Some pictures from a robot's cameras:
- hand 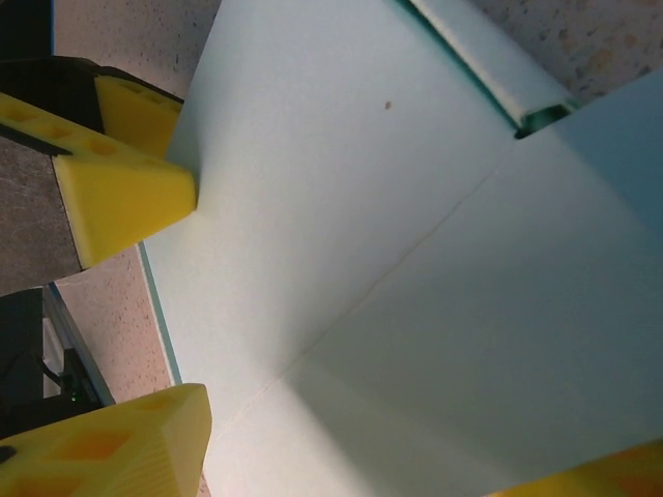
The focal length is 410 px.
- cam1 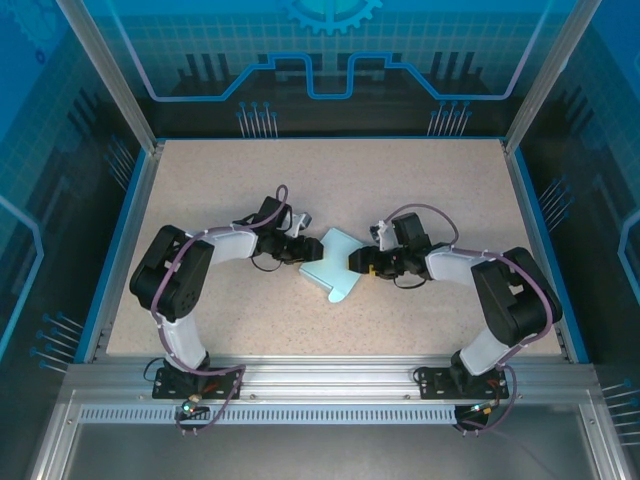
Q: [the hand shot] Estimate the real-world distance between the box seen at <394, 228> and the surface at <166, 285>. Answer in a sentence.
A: From the box seen at <394, 228> to the surface at <166, 285> it is 119 millimeters.
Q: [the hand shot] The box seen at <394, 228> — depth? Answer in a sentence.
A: In camera coordinates, the box seen at <394, 228> has a depth of 76 millimeters.
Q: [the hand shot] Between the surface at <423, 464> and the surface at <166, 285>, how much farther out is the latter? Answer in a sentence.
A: Behind the surface at <423, 464>, at a greater camera distance, sits the surface at <166, 285>, by 91 millimeters.
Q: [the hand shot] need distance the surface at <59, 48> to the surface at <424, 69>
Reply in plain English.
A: Straight-line distance, the surface at <59, 48> to the surface at <424, 69>: 584 millimeters.
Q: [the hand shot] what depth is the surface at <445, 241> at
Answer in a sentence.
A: Measured from the camera, the surface at <445, 241> is 68 millimeters away.
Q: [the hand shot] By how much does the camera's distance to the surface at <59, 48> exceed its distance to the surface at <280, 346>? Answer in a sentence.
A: The surface at <59, 48> sits deeper in the scene than the surface at <280, 346>, by 380 millimeters.
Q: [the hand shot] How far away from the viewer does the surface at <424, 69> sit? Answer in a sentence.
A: The camera depth at the surface at <424, 69> is 69 millimeters.
